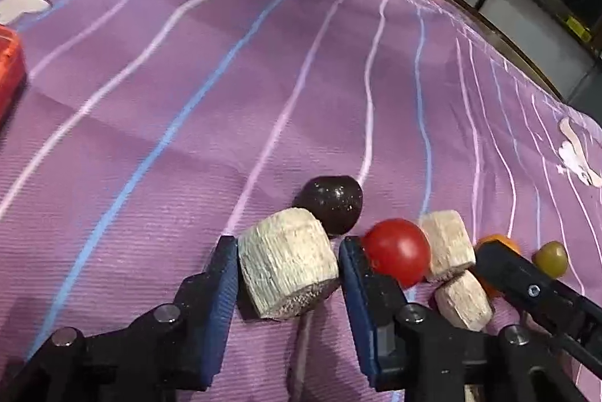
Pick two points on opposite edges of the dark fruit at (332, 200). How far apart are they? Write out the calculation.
True size ≈ 2.6 cm
Endpoints: (308, 181), (357, 221)
Apparent size = √((357 − 308)² + (221 − 181)²) = 63 px
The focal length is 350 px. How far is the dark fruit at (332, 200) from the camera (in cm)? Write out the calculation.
Depth = focal length × true size / apparent size = 350 × 2.6 / 63 = 14.4 cm
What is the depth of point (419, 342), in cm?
6.6
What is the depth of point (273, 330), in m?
0.114
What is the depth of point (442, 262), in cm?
13.9
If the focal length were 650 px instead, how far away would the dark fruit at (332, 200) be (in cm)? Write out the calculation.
Depth = focal length × true size / apparent size = 650 × 2.6 / 63 = 26.8 cm
